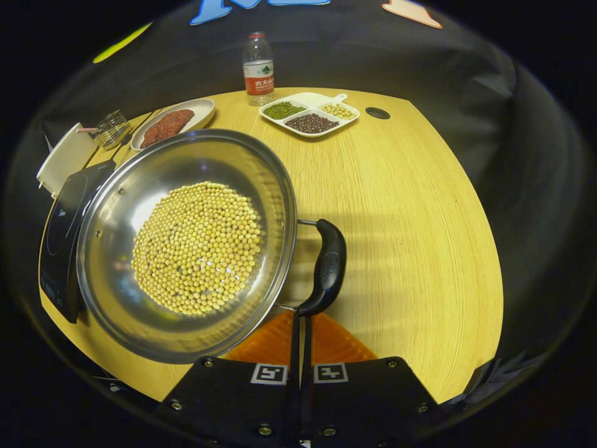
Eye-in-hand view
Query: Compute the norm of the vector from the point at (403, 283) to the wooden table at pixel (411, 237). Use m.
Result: 0.066 m
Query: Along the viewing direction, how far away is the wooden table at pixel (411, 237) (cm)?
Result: 21.3 cm
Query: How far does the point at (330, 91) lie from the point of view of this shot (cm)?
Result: 40.8 cm
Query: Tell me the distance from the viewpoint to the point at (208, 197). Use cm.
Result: 22.9 cm
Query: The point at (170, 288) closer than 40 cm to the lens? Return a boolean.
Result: true
